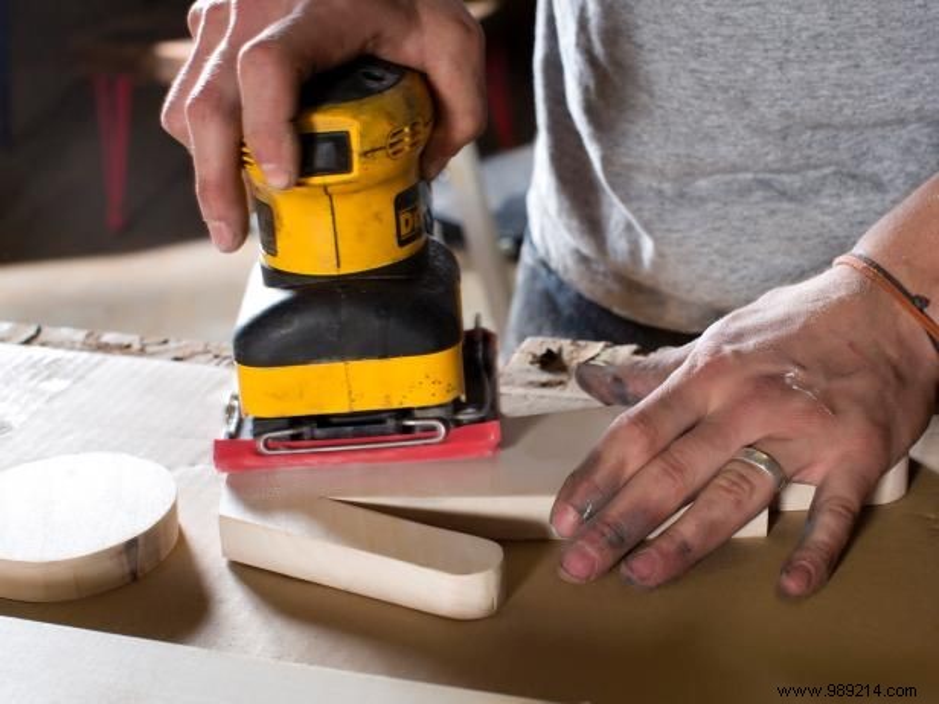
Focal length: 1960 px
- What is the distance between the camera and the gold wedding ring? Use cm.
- about 70 cm
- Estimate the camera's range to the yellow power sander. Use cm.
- about 71 cm
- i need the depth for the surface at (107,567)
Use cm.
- about 69 cm
